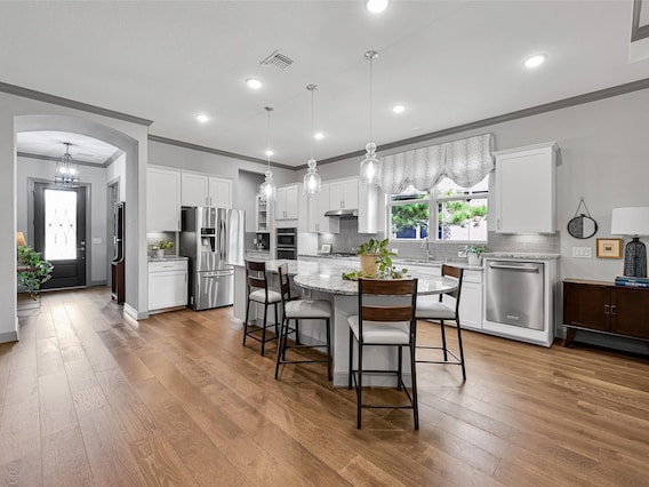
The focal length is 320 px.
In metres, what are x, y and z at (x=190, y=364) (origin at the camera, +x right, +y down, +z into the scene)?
(-1.31, 1.17, 3.05)

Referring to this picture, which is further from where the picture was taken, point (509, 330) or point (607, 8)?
point (509, 330)

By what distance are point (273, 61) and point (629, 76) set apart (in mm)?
3611

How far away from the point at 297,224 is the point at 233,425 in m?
4.66

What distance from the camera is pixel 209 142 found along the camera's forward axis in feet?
18.3

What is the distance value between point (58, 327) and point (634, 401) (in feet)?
20.2

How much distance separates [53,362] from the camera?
3025 millimetres

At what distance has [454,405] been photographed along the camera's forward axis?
2393 millimetres

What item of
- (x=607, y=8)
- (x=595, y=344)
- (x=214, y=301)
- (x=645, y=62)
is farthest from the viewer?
(x=214, y=301)

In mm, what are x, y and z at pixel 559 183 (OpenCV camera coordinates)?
(2888, -739, 3944)

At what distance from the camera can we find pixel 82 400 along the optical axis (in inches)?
93.1

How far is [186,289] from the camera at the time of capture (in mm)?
5284

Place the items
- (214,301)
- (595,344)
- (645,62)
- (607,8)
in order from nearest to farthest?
(607,8) < (645,62) < (595,344) < (214,301)

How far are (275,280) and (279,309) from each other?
350 millimetres

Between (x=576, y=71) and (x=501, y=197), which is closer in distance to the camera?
(x=576, y=71)

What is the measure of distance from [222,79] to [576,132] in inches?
163

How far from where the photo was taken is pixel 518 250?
14.0ft

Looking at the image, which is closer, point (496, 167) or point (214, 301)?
point (496, 167)

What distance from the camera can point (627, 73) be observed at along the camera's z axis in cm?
324

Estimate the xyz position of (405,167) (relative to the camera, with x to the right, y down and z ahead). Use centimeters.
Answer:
(135, -128, 535)

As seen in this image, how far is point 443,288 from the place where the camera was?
240 centimetres

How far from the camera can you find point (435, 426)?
2113 mm

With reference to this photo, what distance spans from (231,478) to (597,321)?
12.7 feet
